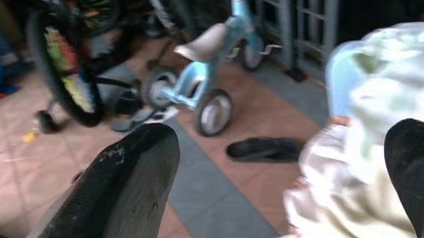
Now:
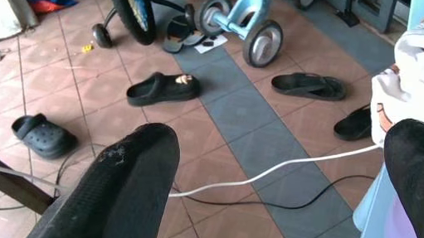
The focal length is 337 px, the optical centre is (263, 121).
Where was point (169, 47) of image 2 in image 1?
[118, 126]
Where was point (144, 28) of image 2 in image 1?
[90, 109]
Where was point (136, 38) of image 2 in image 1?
[80, 121]
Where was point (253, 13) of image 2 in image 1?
[200, 83]
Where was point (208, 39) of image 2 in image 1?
[158, 112]
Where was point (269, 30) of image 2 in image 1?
[216, 99]
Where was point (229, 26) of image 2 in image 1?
[177, 97]
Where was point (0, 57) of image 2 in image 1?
out of view
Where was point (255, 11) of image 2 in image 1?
[201, 80]
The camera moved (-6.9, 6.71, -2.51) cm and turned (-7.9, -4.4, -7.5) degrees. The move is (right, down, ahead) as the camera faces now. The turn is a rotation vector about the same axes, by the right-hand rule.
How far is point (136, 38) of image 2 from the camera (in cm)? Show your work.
Same point in image 1: (80, 121)
Lens distortion: small
Corrected for the turn = (80, 121) rotated by (7.9, 4.4, 7.5) degrees = (114, 53)
Shift in x = 114 - 136 = -22 px
Pixels from centre = 114 - 263 = -149 px
Depth = (focal length * move right - pixels from centre * move ahead) / shift = (337 * (-6.9) - (-149) * (-2.51)) / (-22) = (-2325.3 - 373.99) / (-22) = -2699.29 / (-22) = 122.7 cm
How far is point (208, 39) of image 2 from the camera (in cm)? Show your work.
Same point in image 1: (158, 112)
Lens distortion: small
Corrected for the turn = (158, 112) rotated by (7.9, 4.4, 7.5) degrees = (189, 54)
Shift in x = 189 - 208 = -19 px
Pixels from centre = 189 - 263 = -74 px
Depth = (focal length * move right - pixels from centre * move ahead) / shift = (337 * (-6.9) - (-74) * (-2.51)) / (-19) = (-2325.3 - 185.74) / (-19) = -2511.04 / (-19) = 132.2 cm
